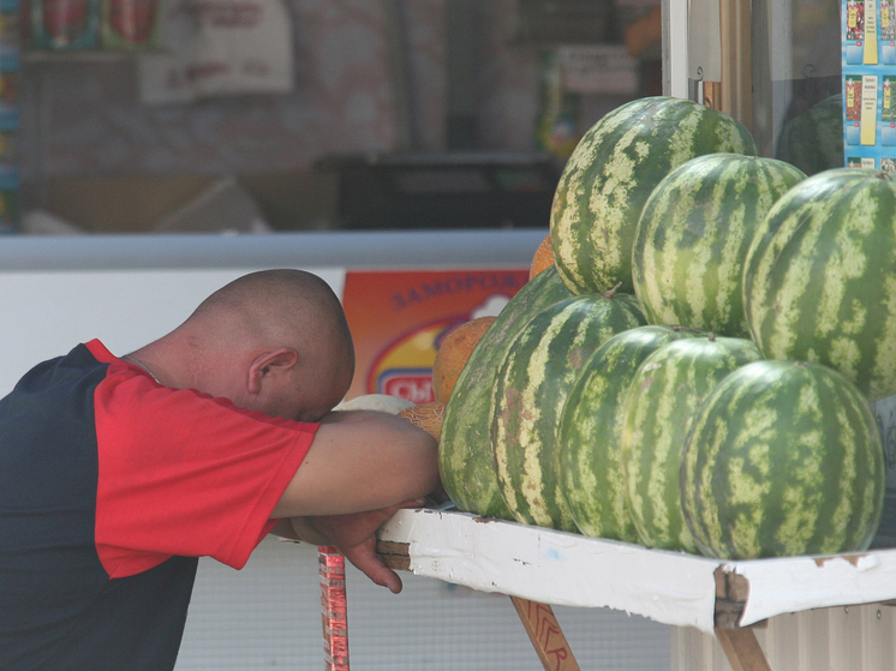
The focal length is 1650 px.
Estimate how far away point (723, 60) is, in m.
2.538
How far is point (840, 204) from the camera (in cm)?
176.8
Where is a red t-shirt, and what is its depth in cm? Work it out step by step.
Location: (183, 472)
Edge pixels: (99, 448), (279, 496)
Size in pixels = √((279 - 99)² + (496 - 448)²) = 186 px
Physical size ≈ 24.4 cm
Depth = focal length × physical size / size in pixels = 1650 × 24.4 / 186 = 216.5 cm
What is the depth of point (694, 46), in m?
2.501
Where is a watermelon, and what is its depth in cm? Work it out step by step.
Location: (477, 402)
Edge pixels: (455, 505), (544, 270)
Size in pixels = √((544 - 455)² + (505 - 270)²) = 251 px
Physical size ≈ 32.5 cm
Depth = focal length × physical size / size in pixels = 1650 × 32.5 / 251 = 213.6 cm
